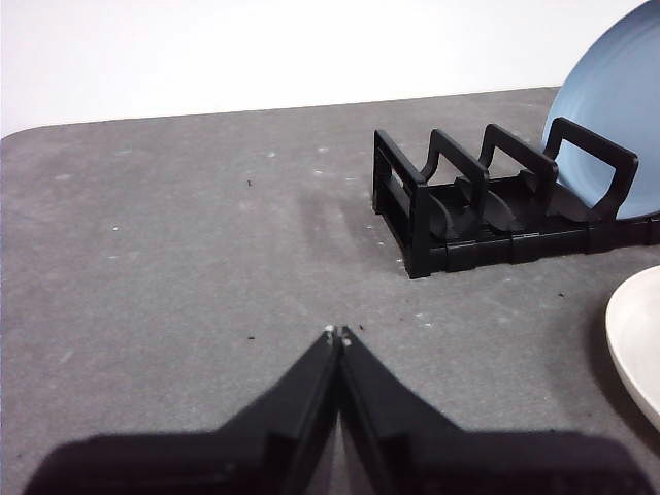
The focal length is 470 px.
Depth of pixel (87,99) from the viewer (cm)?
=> 69.3 cm
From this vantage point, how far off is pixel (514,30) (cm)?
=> 75.2 cm
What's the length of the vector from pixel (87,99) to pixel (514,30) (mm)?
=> 665 mm
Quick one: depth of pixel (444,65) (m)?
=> 0.763 m
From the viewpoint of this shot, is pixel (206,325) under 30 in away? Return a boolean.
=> true
